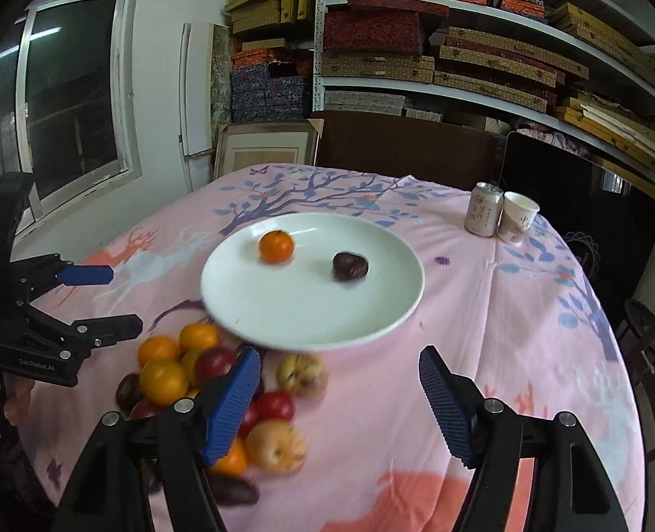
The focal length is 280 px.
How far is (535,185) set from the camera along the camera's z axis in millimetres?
874

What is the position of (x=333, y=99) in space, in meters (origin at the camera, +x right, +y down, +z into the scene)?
(0.022, -0.840, 1.211)

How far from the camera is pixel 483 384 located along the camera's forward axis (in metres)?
0.209

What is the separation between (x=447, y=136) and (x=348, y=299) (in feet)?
3.549

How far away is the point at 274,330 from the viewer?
10.49 inches

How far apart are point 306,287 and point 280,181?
0.408 m

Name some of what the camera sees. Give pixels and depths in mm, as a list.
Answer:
- paper cup (518, 218): 394 mm
- dark wrinkled fruit (349, 266): 320 mm
- drink can (484, 209): 427 mm
- white plate (302, 315): 286 mm

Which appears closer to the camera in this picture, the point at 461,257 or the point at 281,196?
the point at 461,257

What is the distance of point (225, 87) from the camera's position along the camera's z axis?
1363 mm

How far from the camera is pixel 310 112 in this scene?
131.5 cm

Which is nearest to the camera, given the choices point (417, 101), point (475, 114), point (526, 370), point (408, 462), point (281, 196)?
point (408, 462)

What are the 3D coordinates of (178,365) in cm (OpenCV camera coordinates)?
(-11.2, 7.3, 17.6)

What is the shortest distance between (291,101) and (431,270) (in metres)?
1.365

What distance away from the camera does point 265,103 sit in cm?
138.0

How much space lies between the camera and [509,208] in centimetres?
40.3

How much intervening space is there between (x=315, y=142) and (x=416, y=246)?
1028 mm

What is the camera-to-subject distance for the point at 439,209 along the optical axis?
0.538 meters

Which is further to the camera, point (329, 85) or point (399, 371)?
point (329, 85)
